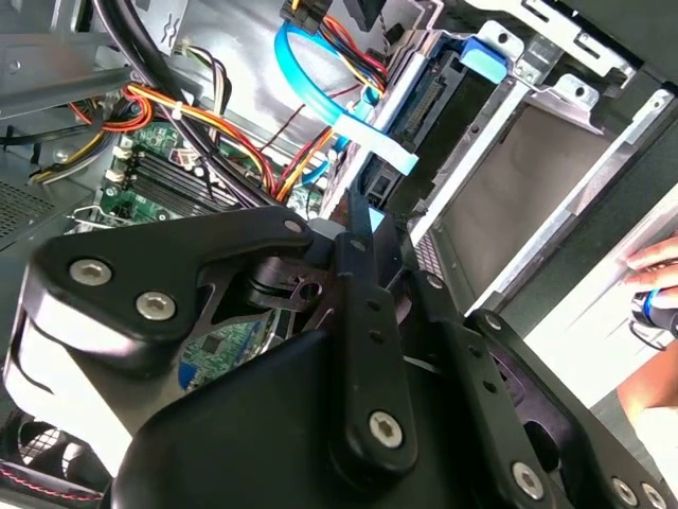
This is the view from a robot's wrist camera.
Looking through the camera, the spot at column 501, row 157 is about 28.8 centimeters away.
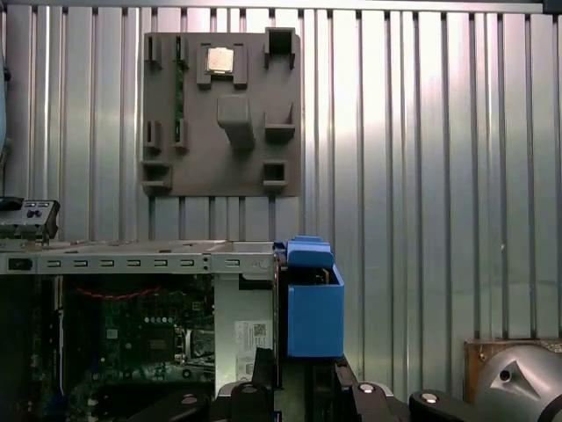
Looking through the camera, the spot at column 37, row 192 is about 45.1 centimeters away.
